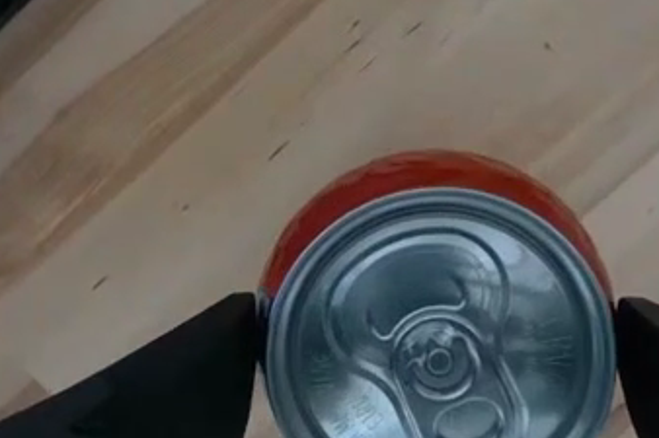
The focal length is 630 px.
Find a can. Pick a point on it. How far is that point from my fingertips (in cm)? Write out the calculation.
Where the fingertips would meet: pixel (455, 333), depth ≈ 11.0 cm
Can: pixel (441, 370), depth ≈ 10.1 cm
Forward = object depth - fingertip depth = 10.1 - 11.0 = -0.9 cm
Right of the fingertips ≈ -0.3 cm
Down from the fingertips ≈ 0.5 cm
Distance = √(forward² + right² + down²) = √((-0.9)² + (-0.3)² + 0.5²) = 1.1 cm
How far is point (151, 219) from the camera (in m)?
0.211
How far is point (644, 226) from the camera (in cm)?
21.2
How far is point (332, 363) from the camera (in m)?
0.102
